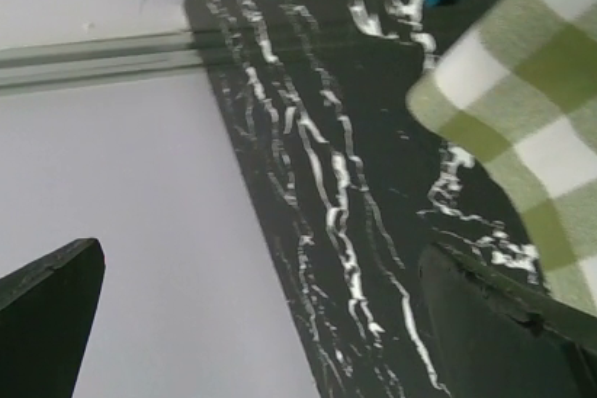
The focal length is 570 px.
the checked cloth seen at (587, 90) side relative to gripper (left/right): Right
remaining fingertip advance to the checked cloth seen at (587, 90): 52 millimeters
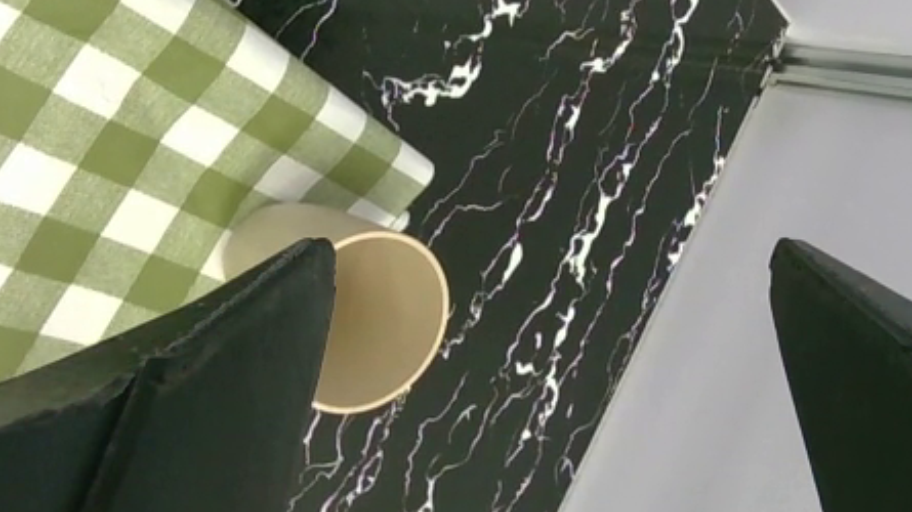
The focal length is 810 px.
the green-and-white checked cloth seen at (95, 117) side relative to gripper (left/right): Left
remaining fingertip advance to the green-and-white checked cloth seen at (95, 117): 148 millimeters
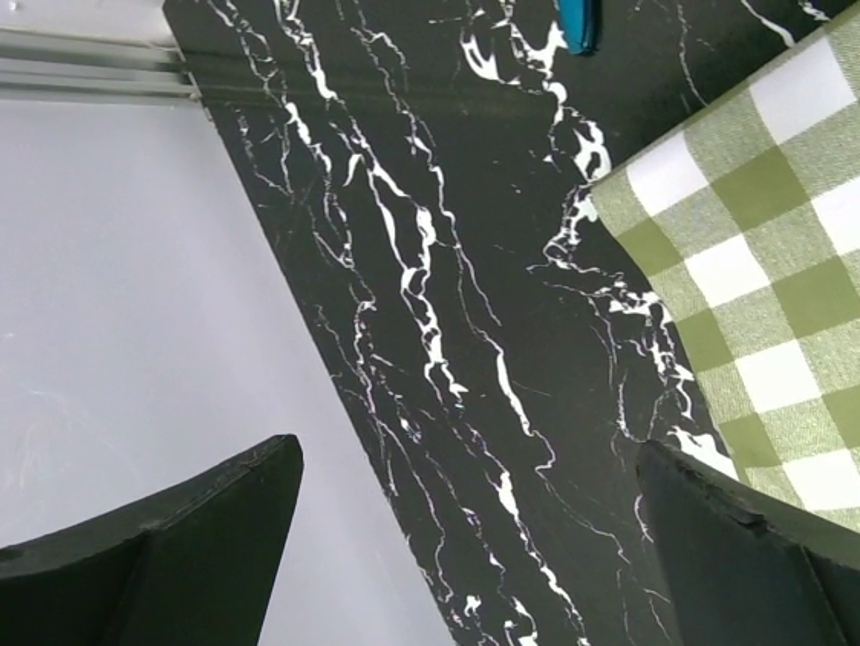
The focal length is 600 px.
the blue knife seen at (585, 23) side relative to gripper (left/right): Right
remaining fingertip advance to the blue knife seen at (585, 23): 187 millimeters
